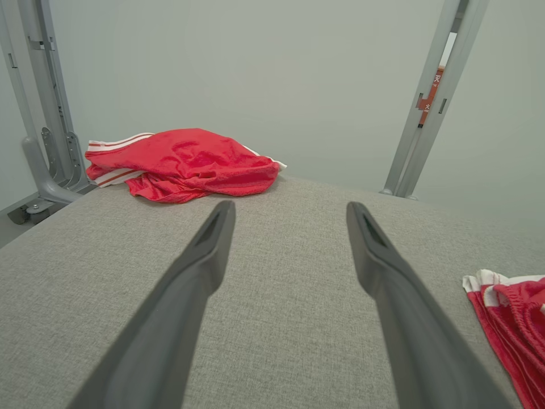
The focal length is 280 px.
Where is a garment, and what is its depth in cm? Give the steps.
Position in the image: (177, 165)
Opposite edges: (88, 176), (265, 156)
Span in pixels = √((265 − 88)² + (176 − 156)²) = 178 px
Physical span ≈ 26.1 cm
Depth = focal length × physical span / span in pixels = 280 × 26.1 / 178 = 41.1 cm
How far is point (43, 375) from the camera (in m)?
0.179
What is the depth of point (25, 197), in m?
0.763
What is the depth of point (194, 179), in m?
0.383
